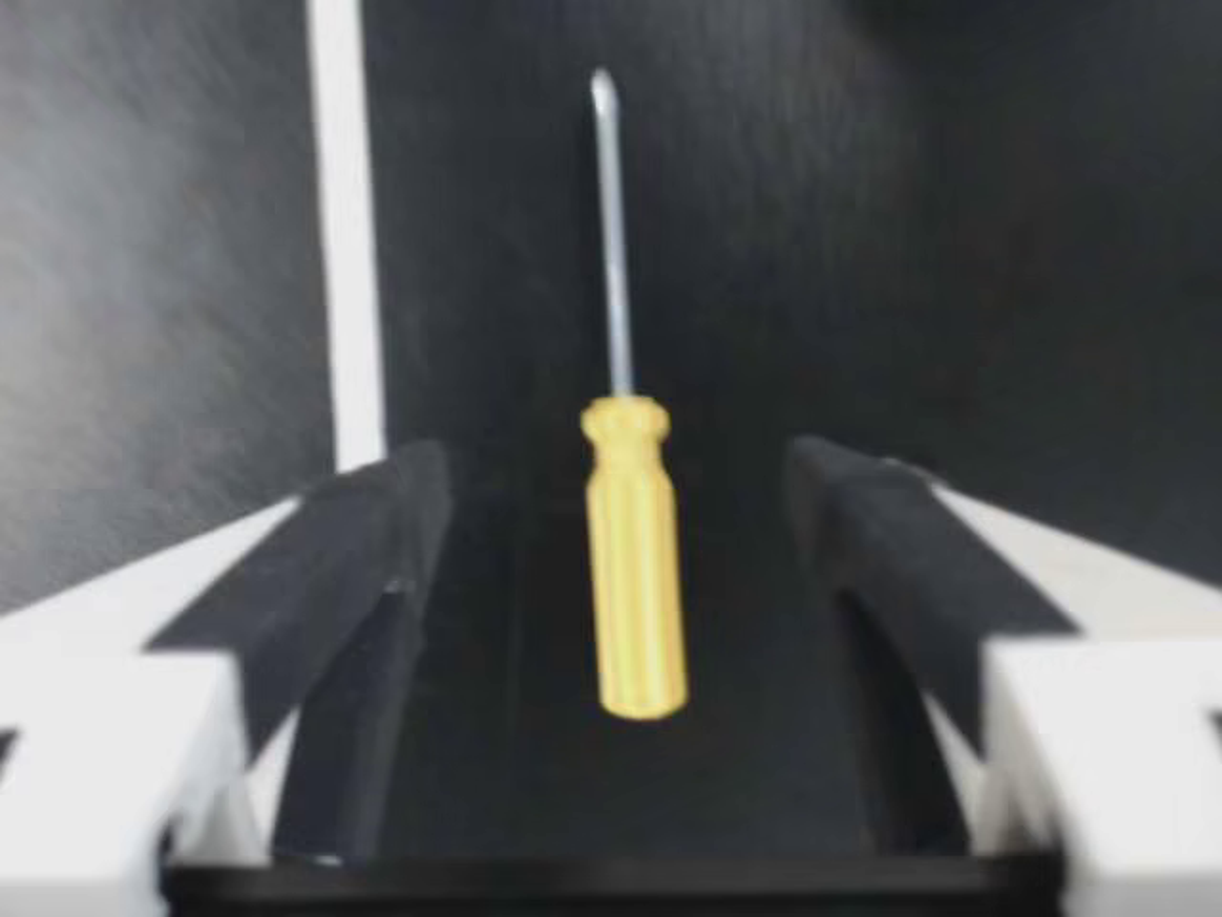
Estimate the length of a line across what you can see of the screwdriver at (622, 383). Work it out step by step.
Physical size ≈ 14.5 cm
Edge pixels: (601, 71), (645, 719)
Size in pixels = √((645 − 601)² + (719 − 71)²) = 649 px
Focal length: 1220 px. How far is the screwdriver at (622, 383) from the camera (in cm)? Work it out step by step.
Depth = focal length × physical size ÷ size in pixels = 1220 × 14.5 ÷ 649 = 27.3 cm
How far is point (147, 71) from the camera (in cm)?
26.9
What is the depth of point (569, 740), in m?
0.273
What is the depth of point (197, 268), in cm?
26.9
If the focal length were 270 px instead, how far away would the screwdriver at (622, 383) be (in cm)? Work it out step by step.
Depth = focal length × physical size ÷ size in pixels = 270 × 14.5 ÷ 649 = 6.0 cm
